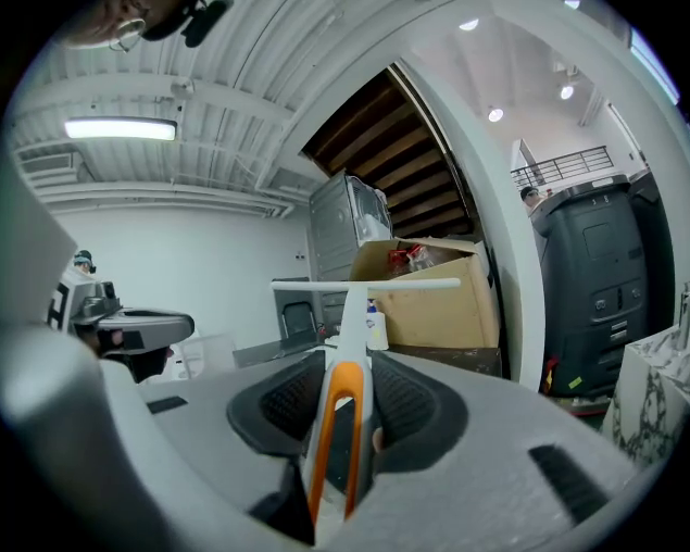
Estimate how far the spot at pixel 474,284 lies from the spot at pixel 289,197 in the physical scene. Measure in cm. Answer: About 253.0 cm apart.
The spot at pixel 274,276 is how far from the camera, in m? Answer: I'd estimate 2.522 m.
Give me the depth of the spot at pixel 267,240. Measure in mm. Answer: Close to 2556 mm.
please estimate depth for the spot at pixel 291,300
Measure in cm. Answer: Looks like 247.4 cm.
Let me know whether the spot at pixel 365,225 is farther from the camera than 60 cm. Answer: yes
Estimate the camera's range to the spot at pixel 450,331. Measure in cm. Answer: 45.9 cm or so.
